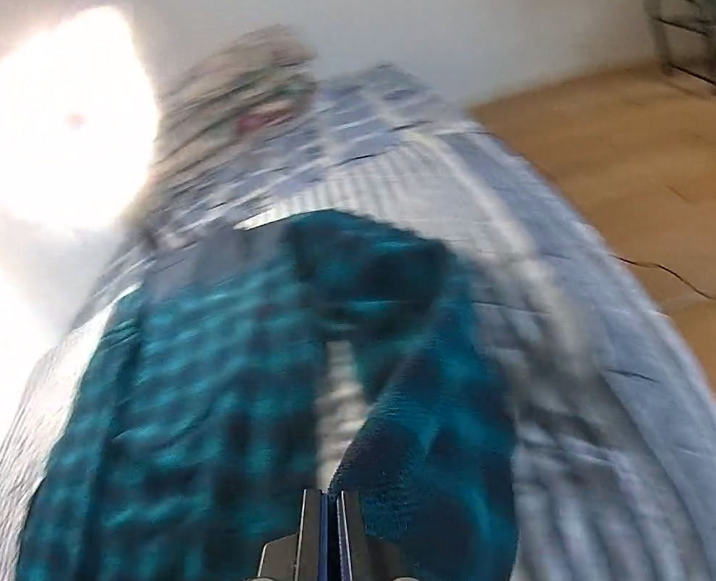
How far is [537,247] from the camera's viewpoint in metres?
0.378

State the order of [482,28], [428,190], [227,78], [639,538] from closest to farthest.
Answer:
[639,538], [428,190], [227,78], [482,28]

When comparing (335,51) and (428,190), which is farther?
(335,51)

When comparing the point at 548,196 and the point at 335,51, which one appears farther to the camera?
the point at 335,51

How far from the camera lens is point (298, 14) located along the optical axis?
1540 millimetres

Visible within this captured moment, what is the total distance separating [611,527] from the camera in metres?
0.186

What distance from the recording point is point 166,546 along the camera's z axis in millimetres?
282

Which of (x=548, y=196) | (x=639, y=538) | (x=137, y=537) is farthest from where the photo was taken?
(x=548, y=196)

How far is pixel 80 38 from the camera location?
2.079 ft

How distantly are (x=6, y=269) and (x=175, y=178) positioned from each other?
0.625 meters

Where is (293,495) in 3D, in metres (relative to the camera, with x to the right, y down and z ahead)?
(-0.044, 0.141, 0.284)

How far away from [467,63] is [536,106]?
35.9 cm

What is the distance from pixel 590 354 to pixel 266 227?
20.34 inches

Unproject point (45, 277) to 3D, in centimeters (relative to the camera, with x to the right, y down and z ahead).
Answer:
(-79.5, -7.6, 95.7)

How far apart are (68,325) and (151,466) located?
32.55 inches

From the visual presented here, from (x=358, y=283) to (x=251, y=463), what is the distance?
0.188 meters

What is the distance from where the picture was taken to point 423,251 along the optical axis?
1.331 feet

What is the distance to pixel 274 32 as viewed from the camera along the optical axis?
1199 mm

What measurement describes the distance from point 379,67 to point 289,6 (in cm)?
44.0

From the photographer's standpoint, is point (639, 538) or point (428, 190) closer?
point (639, 538)

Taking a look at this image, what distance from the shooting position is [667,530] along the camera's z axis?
0.548 ft

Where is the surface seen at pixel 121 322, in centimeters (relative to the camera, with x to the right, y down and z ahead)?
(-36.7, 3.8, 63.0)

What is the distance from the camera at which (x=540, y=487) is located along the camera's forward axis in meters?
0.224
